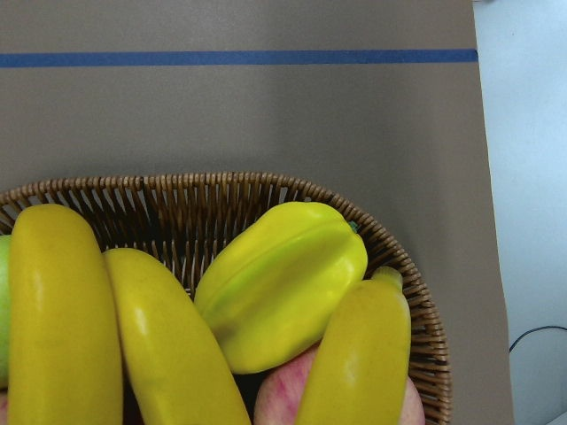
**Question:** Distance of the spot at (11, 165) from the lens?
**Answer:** ~26.7 cm

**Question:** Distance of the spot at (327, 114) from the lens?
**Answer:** ~28.2 cm

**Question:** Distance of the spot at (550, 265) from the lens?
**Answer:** ~110.8 cm

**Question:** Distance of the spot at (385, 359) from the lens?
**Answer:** ~14.9 cm

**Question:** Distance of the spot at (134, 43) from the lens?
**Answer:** ~28.1 cm

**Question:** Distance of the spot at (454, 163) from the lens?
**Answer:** ~28.3 cm

